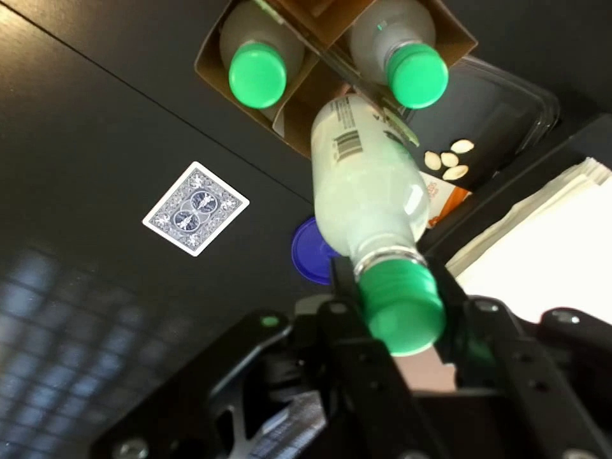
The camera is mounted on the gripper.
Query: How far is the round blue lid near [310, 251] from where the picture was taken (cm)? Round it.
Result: 46 cm
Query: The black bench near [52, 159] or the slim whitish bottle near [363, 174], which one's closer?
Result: the slim whitish bottle
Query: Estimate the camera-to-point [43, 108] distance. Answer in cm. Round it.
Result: 38 cm
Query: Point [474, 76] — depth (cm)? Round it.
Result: 37 cm
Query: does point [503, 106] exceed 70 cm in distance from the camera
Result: no
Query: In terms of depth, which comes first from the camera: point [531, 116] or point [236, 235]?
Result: point [531, 116]
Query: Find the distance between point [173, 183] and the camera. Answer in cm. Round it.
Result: 42 cm
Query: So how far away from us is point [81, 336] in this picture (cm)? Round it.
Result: 53 cm
